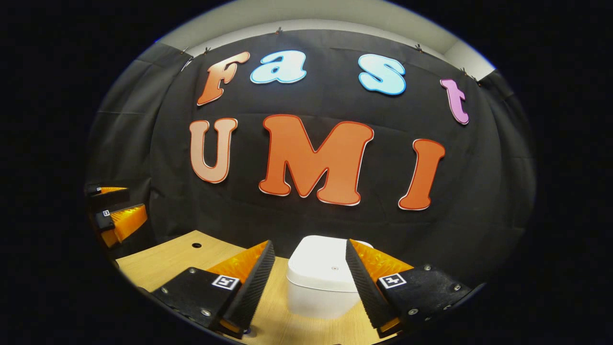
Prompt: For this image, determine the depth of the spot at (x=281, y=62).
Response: 44.4 cm from the camera.

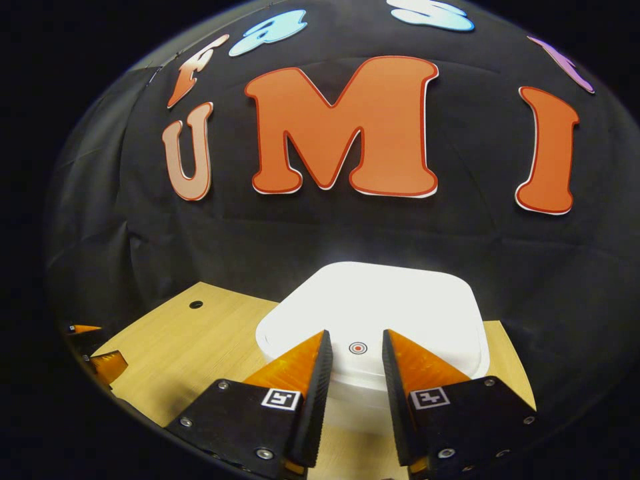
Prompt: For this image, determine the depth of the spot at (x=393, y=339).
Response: 12.2 cm from the camera.

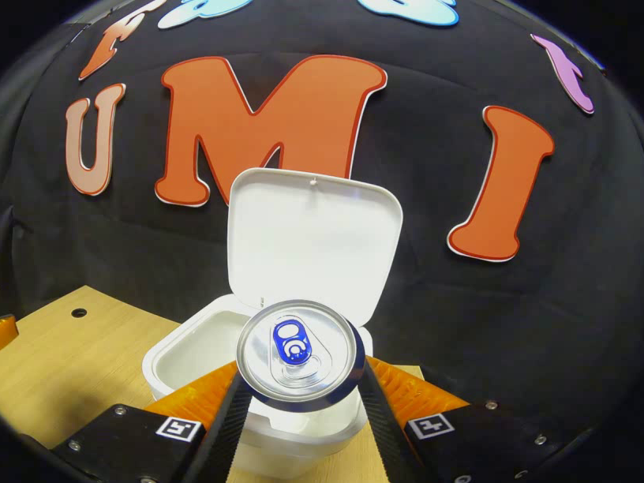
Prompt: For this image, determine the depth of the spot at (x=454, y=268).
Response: 40.8 cm from the camera.

